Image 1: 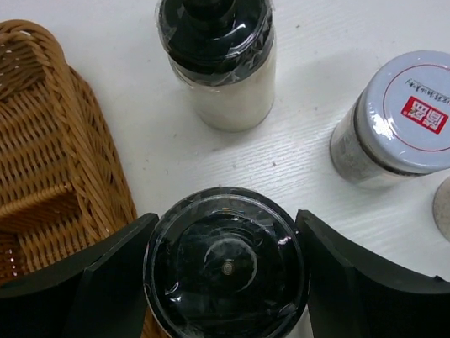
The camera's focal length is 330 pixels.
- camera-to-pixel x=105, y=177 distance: 22.3 centimetres.
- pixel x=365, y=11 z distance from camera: 26.9 centimetres.
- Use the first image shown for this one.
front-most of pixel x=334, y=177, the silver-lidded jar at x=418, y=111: The silver-lidded jar at x=418, y=111.
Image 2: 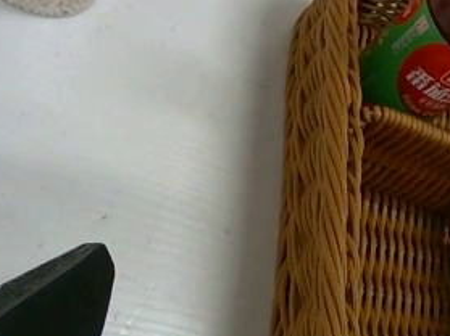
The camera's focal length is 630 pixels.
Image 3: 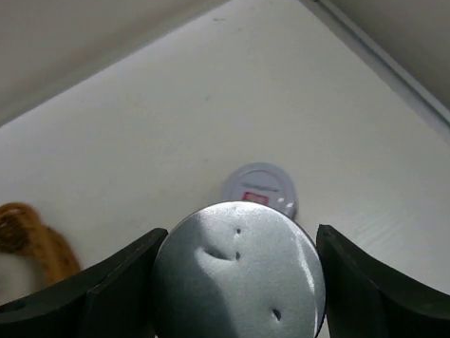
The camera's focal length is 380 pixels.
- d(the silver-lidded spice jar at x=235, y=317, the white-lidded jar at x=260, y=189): 19.4 centimetres.
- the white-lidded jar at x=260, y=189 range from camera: 29.9 centimetres.
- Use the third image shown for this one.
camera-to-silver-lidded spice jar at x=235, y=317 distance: 10.8 centimetres.
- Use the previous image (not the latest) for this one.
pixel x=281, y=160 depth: 31.7 centimetres.
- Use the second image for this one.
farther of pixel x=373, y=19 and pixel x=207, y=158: Pixel x=373, y=19.
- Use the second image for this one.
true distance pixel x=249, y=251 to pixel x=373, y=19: 16.8 centimetres.
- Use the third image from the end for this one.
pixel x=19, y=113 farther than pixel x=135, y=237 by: 16.3 centimetres.
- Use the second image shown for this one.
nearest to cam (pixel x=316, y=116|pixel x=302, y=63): Pixel x=316, y=116.
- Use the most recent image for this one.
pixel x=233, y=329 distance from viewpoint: 10.7 centimetres.
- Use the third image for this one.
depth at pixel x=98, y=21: 52.5 centimetres.
